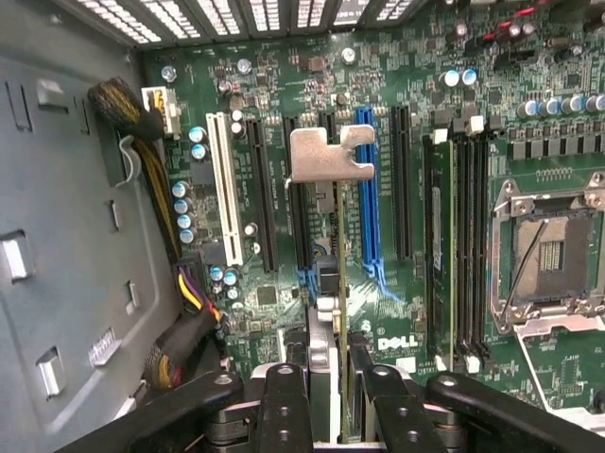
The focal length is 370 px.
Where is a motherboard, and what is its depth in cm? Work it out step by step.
Location: (474, 231)
Edge pixels: (373, 30), (373, 354)
Apparent size = 354 − 30 = 324 px
Real size ≈ 19.9 cm
Depth = focal length × real size ÷ apparent size = 370 × 19.9 ÷ 324 = 22.7 cm
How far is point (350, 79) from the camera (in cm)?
21.0
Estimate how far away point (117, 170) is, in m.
0.171
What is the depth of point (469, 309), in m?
0.240
